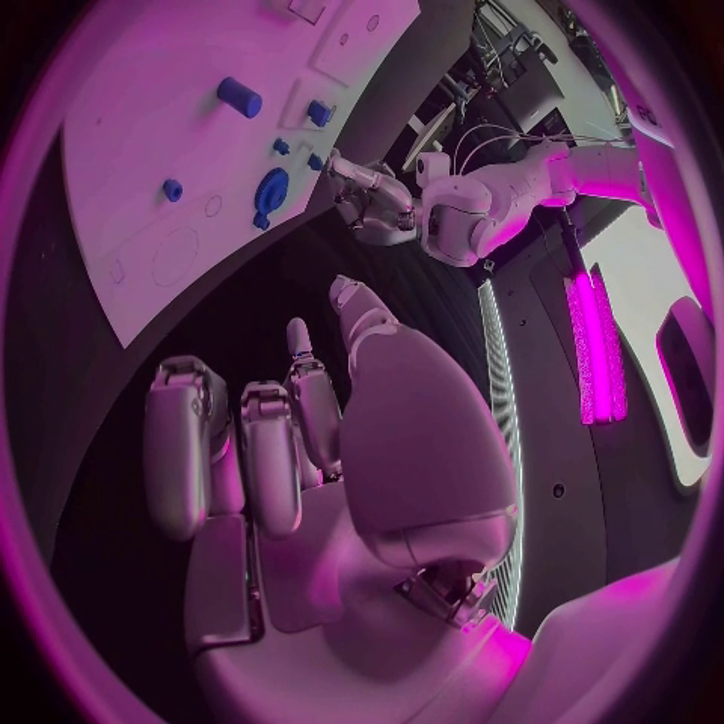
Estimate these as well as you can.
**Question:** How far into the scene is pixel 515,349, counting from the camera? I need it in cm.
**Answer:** 154

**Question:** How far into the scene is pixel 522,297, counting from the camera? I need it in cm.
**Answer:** 179

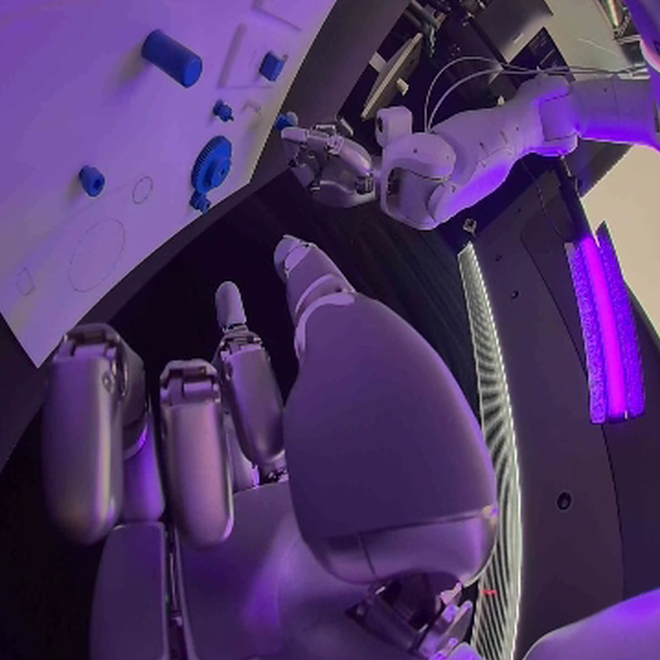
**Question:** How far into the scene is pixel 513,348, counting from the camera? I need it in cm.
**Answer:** 149

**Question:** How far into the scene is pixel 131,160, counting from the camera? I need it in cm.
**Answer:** 13

